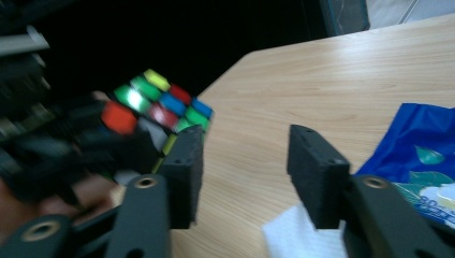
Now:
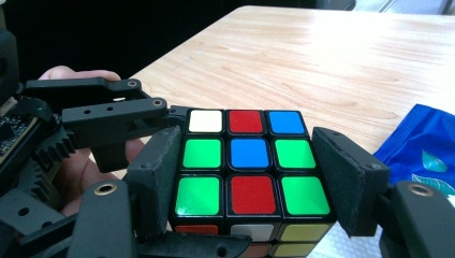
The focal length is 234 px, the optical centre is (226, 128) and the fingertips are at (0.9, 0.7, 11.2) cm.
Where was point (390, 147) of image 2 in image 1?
[382, 149]
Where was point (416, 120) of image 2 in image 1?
[405, 118]
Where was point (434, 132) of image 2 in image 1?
[422, 126]
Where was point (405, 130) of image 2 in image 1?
[395, 130]
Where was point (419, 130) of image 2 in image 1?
[406, 127]
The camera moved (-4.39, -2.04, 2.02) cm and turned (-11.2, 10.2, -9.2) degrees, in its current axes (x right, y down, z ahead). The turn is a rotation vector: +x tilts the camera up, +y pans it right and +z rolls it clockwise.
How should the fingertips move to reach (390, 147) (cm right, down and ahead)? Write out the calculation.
Same point in image 1: (382, 149)
Lens distortion: small
Without the rotation = (382, 149) rotated by (11.2, -10.2, 9.2) degrees = (326, 123)
Shift in x = 326 - 390 = -64 px
Pixels from centre = 326 - 226 = 100 px
Depth = (focal length * move right - pixels from centre * move ahead) / shift = (234 * (-4.39) - 100 * 2.02) / (-64) = (-1027.26 - 202) / (-64) = -1229.26 / (-64) = 19.2 cm
Right of the camera = (x - centre x) * depth / focal length = (390 - 226) * 19.2 / 234 = 13.5 cm
Down from the camera = (y - centre y) * depth / focal length = (147 - 128) * 19.2 / 234 = 1.6 cm
Offset = (right, down, depth) - fingertips = (13.5, 1.6, 19.2) - (0.9, 0.7, 11.2) = (12.6, 0.9, 8.0) cm
Would closing now pinch that exact spot? no
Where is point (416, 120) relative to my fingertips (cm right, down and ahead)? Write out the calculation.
Same point in image 1: (405, 118)
Lens distortion: small
Without the rotation = (405, 118) rotated by (11.2, -10.2, 9.2) degrees = (351, 98)
Shift in x = 351 - 416 = -65 px
Pixels from centre = 351 - 226 = 125 px
Depth = (focal length * move right - pixels from centre * move ahead) / shift = (234 * (-4.39) - 125 * 2.02) / (-65) = (-1027.26 - 252.5) / (-65) = -1279.76 / (-65) = 19.7 cm
Right of the camera ≈ 16.2 cm
Down from the camera ≈ -0.7 cm
Offset = (right, down, depth) - fingertips = (16.2, -0.7, 19.7) - (0.9, 0.7, 11.2) = (15.3, -1.4, 8.5) cm
Would closing now pinch that exact spot? no
